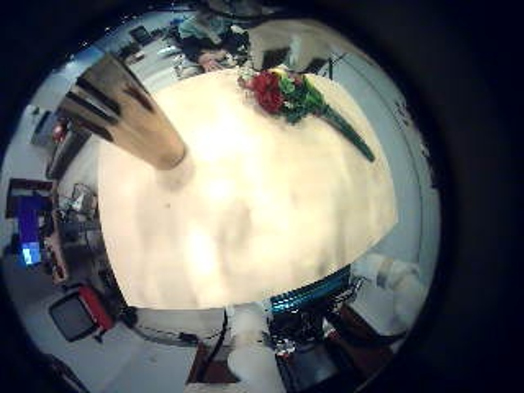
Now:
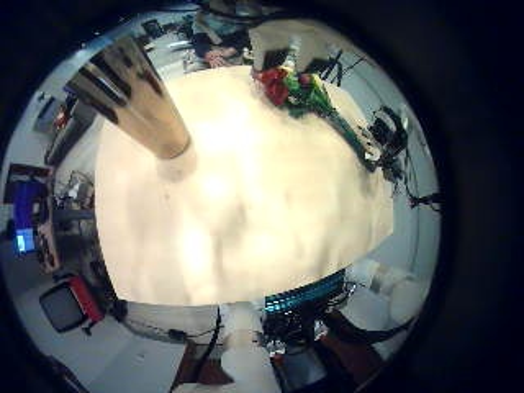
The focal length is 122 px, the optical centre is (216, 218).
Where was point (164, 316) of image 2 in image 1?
[175, 321]
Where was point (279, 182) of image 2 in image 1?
[277, 183]
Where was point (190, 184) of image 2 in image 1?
[190, 191]
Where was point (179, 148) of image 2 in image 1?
[176, 158]
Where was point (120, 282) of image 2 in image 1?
[128, 289]
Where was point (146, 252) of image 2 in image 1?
[152, 260]
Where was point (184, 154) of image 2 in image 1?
[181, 164]
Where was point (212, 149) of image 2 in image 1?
[208, 156]
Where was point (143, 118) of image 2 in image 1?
[137, 134]
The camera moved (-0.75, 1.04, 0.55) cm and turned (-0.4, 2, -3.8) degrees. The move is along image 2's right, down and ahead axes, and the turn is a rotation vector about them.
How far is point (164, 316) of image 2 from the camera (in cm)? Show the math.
Same point in image 1: (175, 321)
Lens distortion: too large to triangulate
Estimated depth ~ 95.5 cm
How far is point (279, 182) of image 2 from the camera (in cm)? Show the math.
Same point in image 1: (277, 183)
Lens distortion: too large to triangulate
Estimated depth ~ 25.8 cm
